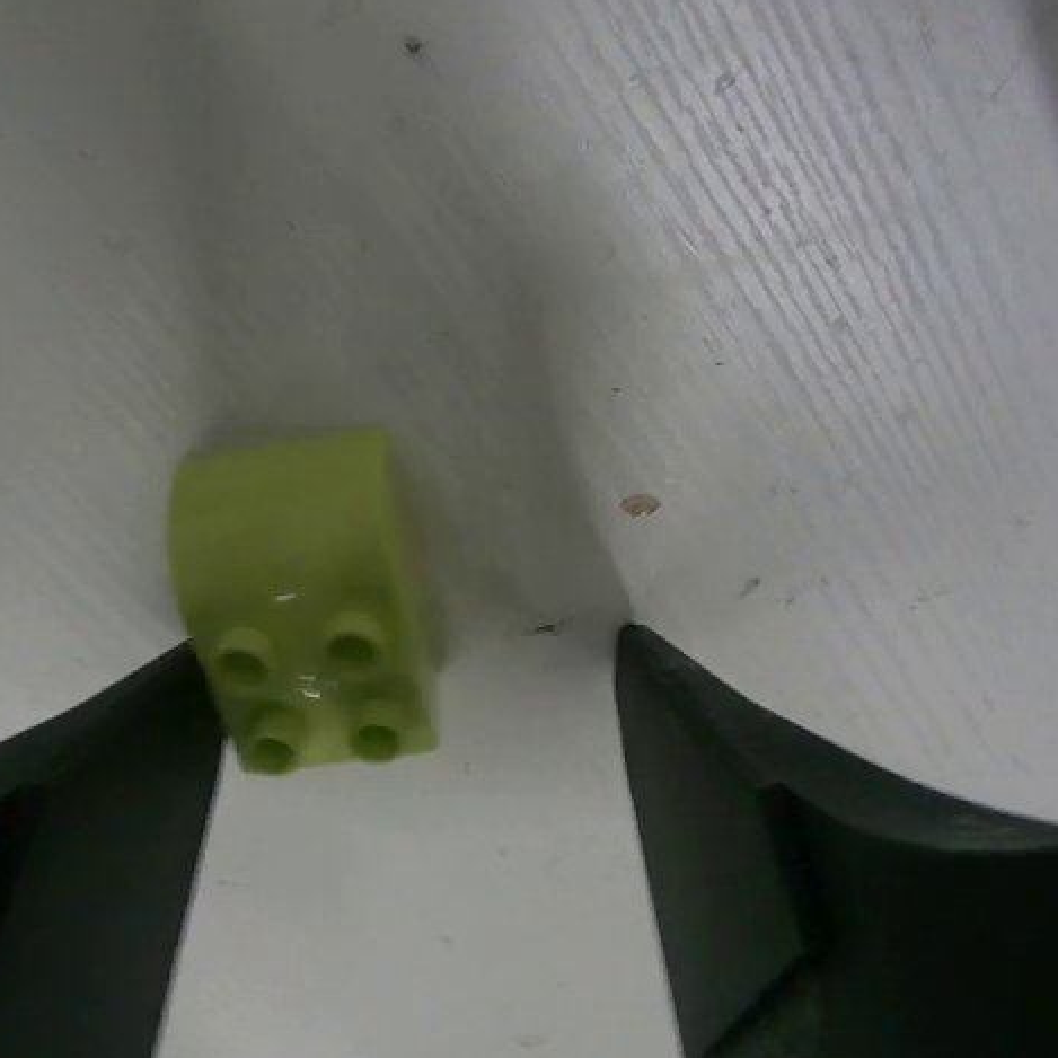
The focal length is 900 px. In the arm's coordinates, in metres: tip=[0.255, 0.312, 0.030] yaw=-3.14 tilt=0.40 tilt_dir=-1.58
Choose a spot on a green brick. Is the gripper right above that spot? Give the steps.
Green brick: pixel (292, 549)
Where the gripper would land: (422, 649)
Offset right in the picture: about -0.017 m
Offset up in the picture: about 0.027 m
Picture right, in the arm's axes = (cos(yaw), sin(yaw)) = (cos(-3.14), sin(-3.14)) = (-1.000, -0.002)
Picture up, in the arm's axes = (-sin(yaw), cos(yaw)) = (0.002, -1.000)
Move = offset right * picture right + offset up * picture up = -0.017 * (-1.000, -0.002) + 0.027 * (0.002, -1.000) = (0.017, -0.027) m
New position = tip + move = (0.255, 0.312) + (0.017, -0.027) = (0.272, 0.285) m
Length of the move = sqrt(0.017^2 + (-0.027)^2) = 0.032 m
Lined up (within 0.02 m)? 0.032 >= 0.02, so no
